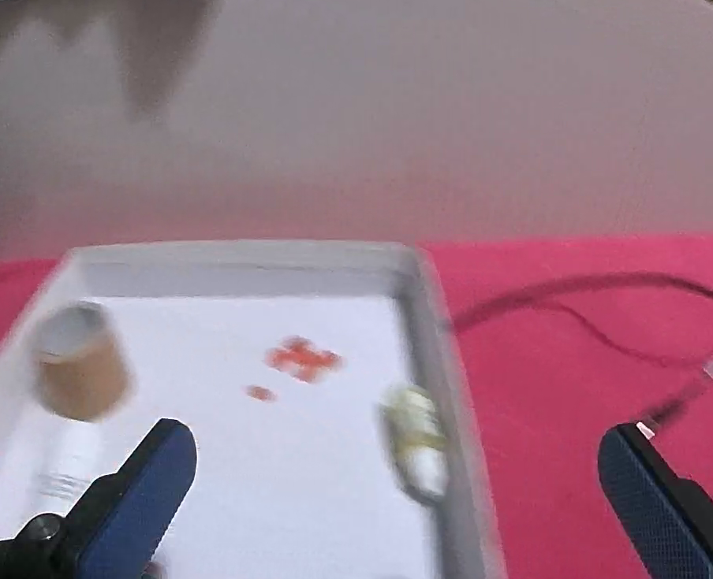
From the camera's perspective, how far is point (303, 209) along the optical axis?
38.2cm

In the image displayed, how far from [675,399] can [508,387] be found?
11.7 cm

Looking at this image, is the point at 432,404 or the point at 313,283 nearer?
the point at 432,404

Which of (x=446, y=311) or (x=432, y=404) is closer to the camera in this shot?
(x=432, y=404)

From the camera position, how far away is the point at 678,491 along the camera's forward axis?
0.236 ft

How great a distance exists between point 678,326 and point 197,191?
0.392 m

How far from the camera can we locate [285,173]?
36.4cm

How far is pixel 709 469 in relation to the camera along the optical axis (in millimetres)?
217

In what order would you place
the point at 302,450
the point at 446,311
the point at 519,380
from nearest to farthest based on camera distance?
the point at 302,450 → the point at 519,380 → the point at 446,311

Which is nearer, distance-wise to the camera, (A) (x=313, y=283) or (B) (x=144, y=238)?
(A) (x=313, y=283)

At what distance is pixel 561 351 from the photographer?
0.998 feet

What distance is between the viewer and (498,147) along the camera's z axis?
1.207 feet

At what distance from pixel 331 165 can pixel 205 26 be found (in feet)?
0.469

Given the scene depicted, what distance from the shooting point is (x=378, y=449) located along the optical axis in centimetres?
24.0

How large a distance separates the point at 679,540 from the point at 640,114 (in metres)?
0.404

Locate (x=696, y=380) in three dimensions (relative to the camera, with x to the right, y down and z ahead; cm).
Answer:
(23.5, 6.3, 27.4)

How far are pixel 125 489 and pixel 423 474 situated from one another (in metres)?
0.159

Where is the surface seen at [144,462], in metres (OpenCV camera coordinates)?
(-0.045, 0.036, 0.091)

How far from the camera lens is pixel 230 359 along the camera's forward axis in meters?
0.291

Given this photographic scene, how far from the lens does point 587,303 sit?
1.132 ft

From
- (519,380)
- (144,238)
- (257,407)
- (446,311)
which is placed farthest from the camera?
(144,238)

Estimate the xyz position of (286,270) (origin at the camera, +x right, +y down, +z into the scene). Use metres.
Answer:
(-0.048, -0.013, 0.331)

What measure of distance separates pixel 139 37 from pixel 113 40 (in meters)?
0.020
